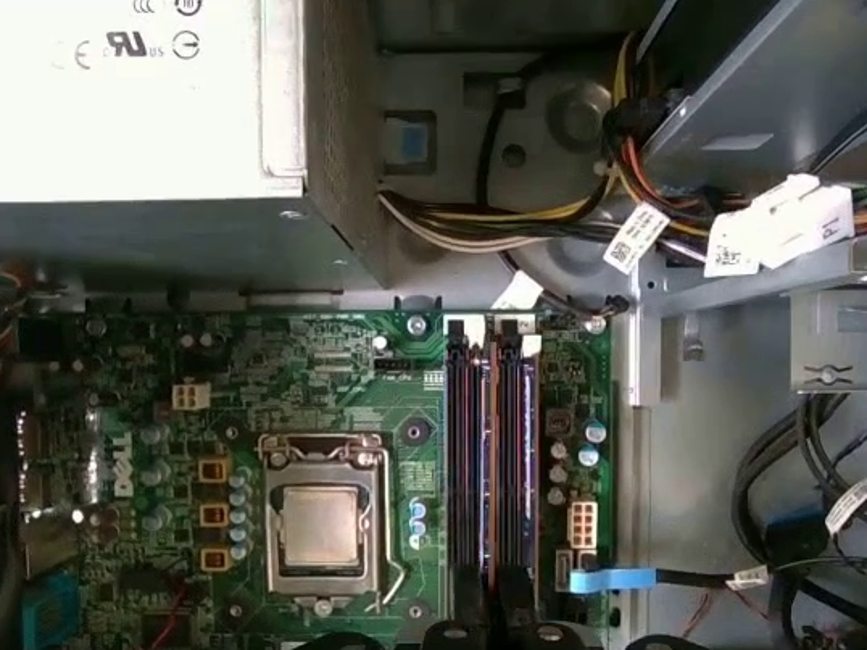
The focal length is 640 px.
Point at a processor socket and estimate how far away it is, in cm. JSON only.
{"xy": [326, 479], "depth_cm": 25.9}
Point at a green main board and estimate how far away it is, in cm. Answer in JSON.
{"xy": [303, 375], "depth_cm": 26.1}
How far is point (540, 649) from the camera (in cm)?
11.1
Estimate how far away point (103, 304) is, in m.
0.266
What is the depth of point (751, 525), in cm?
27.3
